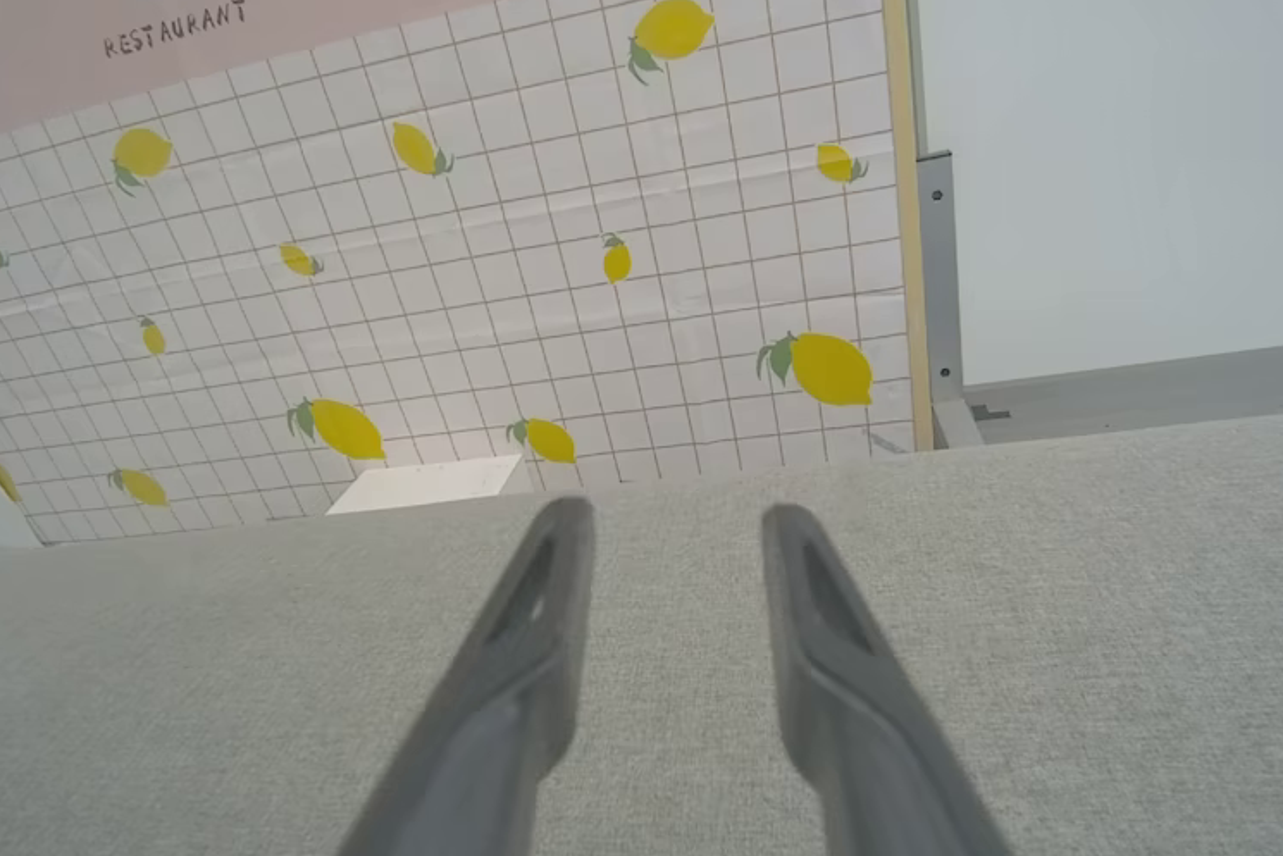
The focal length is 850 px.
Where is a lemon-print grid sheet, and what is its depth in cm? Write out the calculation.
Pixel: (350, 288)
Opposite edges: (346, 40), (439, 460)
Size in the image = sqrt((439 - 346)^2 + (460 - 40)^2) = 430 px
Physical size: about 45.1 cm
Depth = focal length * physical size / size in the image = 850 * 45.1 / 430 = 89.2 cm
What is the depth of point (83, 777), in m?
0.303
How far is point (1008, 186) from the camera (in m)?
0.912
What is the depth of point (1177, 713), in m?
0.232
